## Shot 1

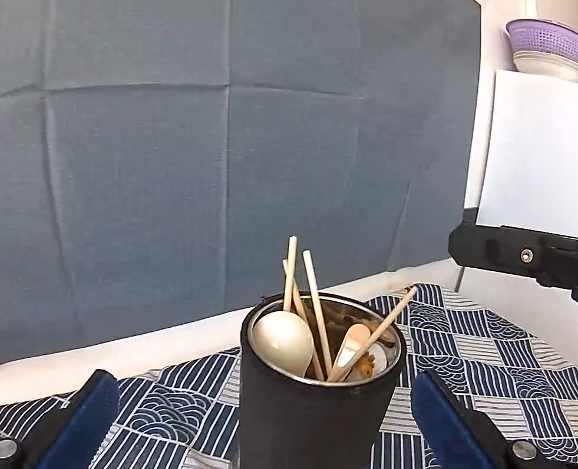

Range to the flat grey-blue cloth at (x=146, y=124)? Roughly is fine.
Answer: 0.35 m
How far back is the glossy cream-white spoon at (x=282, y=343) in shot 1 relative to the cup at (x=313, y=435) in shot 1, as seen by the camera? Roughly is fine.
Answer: 0.04 m
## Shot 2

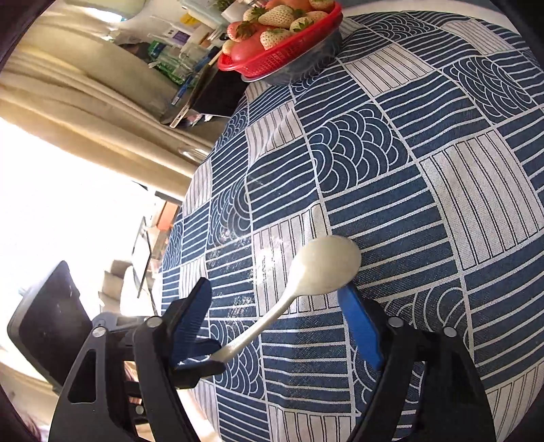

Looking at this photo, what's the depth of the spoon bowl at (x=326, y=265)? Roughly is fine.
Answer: 0.11 m
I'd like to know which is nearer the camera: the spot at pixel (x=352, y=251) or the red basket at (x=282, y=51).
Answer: The spot at pixel (x=352, y=251)
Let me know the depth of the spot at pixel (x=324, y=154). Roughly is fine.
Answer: 0.16 m
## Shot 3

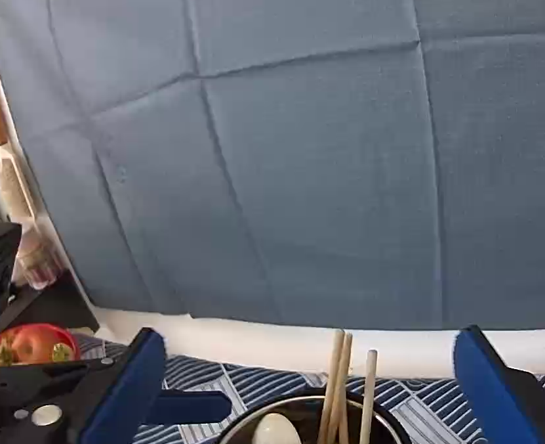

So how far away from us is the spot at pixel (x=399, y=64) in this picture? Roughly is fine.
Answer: 0.30 m
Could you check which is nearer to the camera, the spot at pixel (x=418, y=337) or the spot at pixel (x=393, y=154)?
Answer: The spot at pixel (x=393, y=154)
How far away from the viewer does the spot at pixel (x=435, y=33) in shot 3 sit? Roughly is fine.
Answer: 0.27 m
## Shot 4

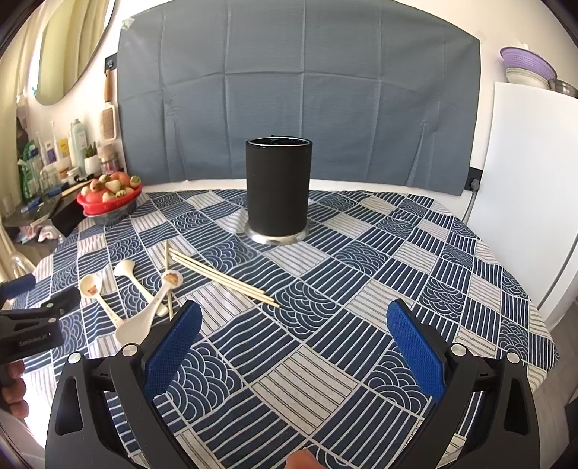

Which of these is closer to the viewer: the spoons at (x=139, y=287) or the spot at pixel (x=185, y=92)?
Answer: The spoons at (x=139, y=287)
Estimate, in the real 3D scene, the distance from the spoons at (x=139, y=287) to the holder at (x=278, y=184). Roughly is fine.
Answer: 0.25 m
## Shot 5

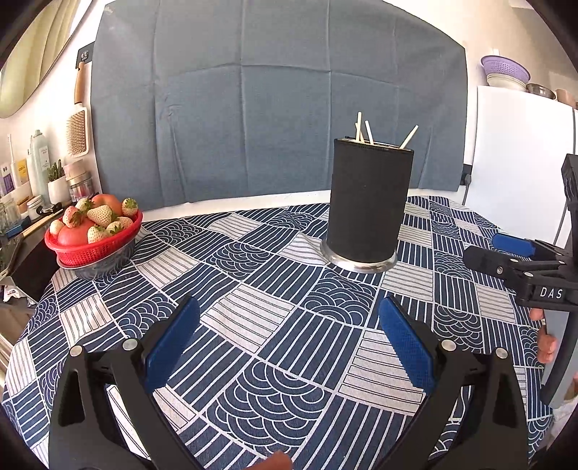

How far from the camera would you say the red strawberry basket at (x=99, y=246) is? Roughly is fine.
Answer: 0.20 m
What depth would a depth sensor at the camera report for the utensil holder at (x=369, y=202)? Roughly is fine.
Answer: 0.24 m
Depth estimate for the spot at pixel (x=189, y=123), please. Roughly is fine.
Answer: 0.40 m
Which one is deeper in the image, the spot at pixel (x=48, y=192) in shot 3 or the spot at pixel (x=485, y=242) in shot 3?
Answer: The spot at pixel (x=48, y=192) in shot 3
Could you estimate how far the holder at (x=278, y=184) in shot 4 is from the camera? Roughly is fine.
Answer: 0.33 m
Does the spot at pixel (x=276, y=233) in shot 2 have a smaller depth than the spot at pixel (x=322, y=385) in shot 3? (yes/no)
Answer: Yes
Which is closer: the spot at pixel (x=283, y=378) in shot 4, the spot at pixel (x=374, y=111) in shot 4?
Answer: The spot at pixel (x=283, y=378) in shot 4
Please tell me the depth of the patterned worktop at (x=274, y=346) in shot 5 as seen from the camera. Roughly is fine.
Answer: 0.18 m
